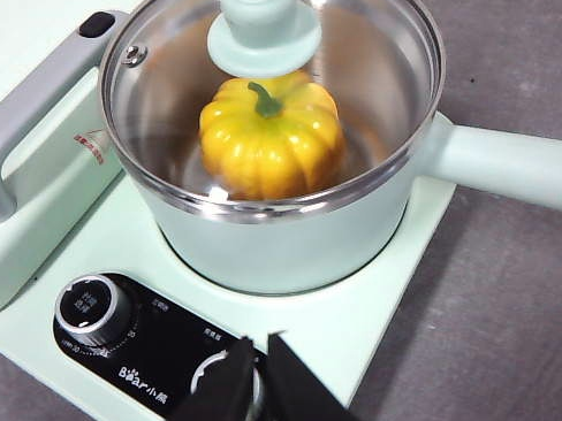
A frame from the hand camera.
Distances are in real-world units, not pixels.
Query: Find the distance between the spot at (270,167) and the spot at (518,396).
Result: 7.4 inches
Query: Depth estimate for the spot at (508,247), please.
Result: 13.4 inches
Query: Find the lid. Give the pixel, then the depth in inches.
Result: (266,23), 8.0 inches
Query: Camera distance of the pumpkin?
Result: 10.5 inches
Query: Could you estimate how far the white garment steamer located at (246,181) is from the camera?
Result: The camera can't see the white garment steamer from here.
